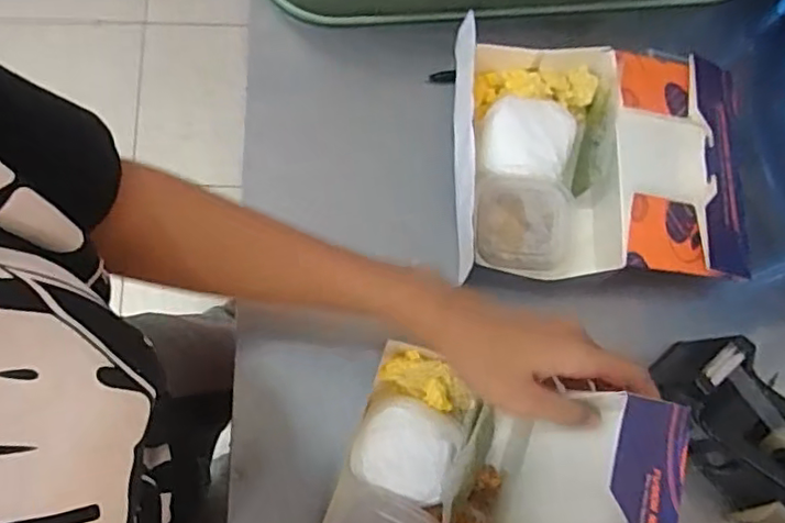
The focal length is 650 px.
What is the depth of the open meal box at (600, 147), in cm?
52.0
